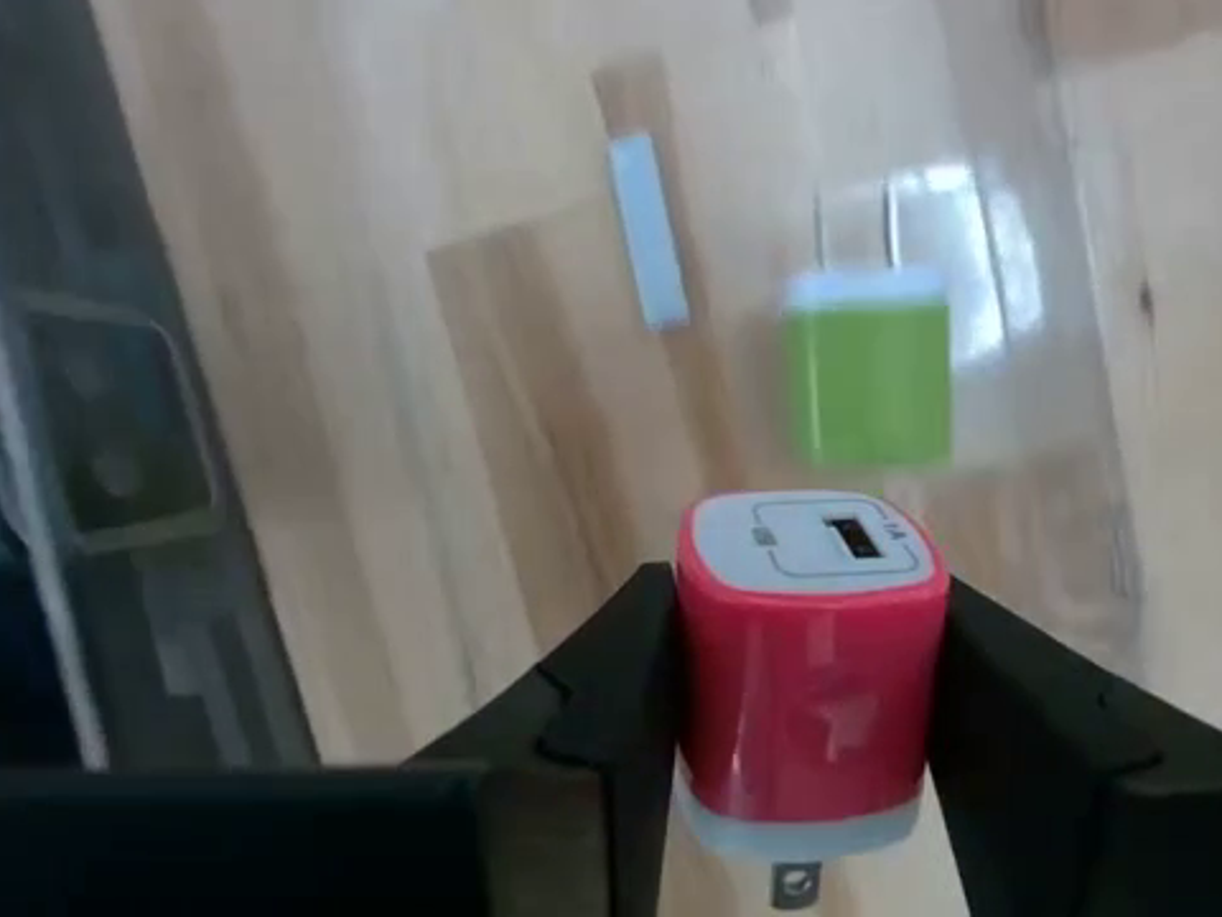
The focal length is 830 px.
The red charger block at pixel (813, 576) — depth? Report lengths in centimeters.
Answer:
8 cm.
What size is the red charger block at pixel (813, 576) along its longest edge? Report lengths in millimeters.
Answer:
42 mm.
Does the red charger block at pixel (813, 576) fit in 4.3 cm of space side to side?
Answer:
Yes.
